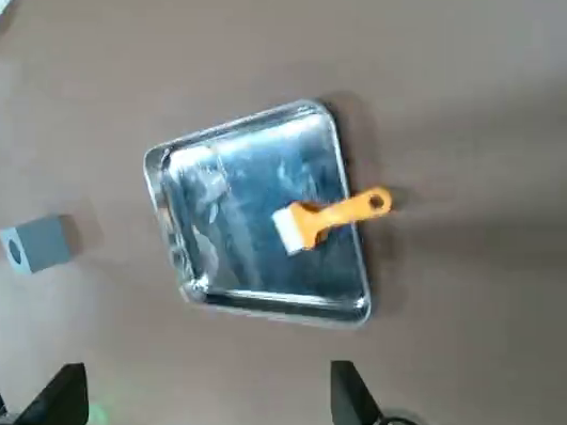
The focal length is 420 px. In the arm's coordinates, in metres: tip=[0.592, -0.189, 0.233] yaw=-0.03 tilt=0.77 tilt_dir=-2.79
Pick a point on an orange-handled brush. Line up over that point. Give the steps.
Orange-handled brush: pixel (330, 217)
Spot straight below the gripper: (428, 204)
Error right in the image ≈ -0.070 m
Error up in the image ≈ -0.022 m
Image right, in the arm's axes = (cos(yaw), sin(yaw)) = (cos(-0.03), sin(-0.03)) = (1.000, -0.030)
Image up, in the arm's axes = (-sin(yaw), cos(yaw)) = (0.030, 1.000)
Move = error right × image right + error up × image up = -0.070 × (1.000, -0.030) + (-0.022) × (0.030, 1.000) = (-0.071, -0.020) m
Goal = tip + move = (0.592, -0.189) + (-0.071, -0.020) = (0.521, -0.209) m
Length of the move = √((-0.071)² + (-0.020)²) = 0.074 m
Lined up before moving (within 0.02 m)? 0.074 ≥ 0.02, so no
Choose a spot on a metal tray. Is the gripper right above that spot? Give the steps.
Metal tray: pixel (211, 270)
Spot straight below the gripper: (428, 204)
Error right in the image ≈ -0.239 m
Error up in the image ≈ -0.143 m
Image right, in the arm's axes = (cos(yaw), sin(yaw)) = (cos(-0.03), sin(-0.03)) = (1.000, -0.030)
Image up, in the arm's axes = (-sin(yaw), cos(yaw)) = (0.030, 1.000)
Move = error right × image right + error up × image up = -0.239 × (1.000, -0.030) + (-0.143) × (0.030, 1.000) = (-0.243, -0.136) m
Goal = tip + move = (0.592, -0.189) + (-0.243, -0.136) = (0.349, -0.325) m
Length of the move = √((-0.243)² + (-0.136)²) = 0.278 m
Lined up (within 0.02 m)? 0.278 ≥ 0.02, so no
